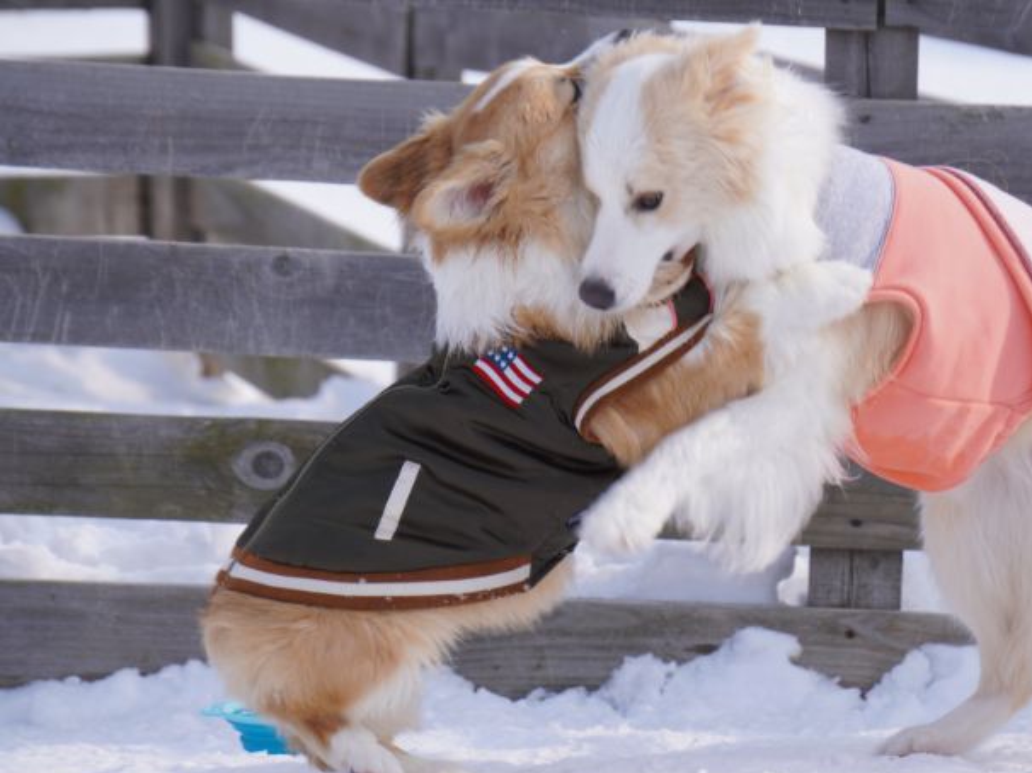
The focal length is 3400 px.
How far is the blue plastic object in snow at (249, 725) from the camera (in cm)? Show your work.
Edges: (204, 712), (294, 754)
True size: about 17.2 cm
Size in pixels = sqrt((294 - 204)^2 + (754 - 712)^2) = 99 px
Distance = focal length * true size / size in pixels = 3400 * 17.2 / 99 = 590.7 cm
